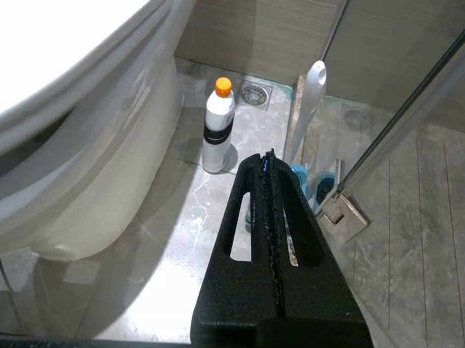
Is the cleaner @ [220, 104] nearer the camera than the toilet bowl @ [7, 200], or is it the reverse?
the toilet bowl
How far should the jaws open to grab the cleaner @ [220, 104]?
2.4 in
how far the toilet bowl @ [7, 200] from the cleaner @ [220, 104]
16.1 in
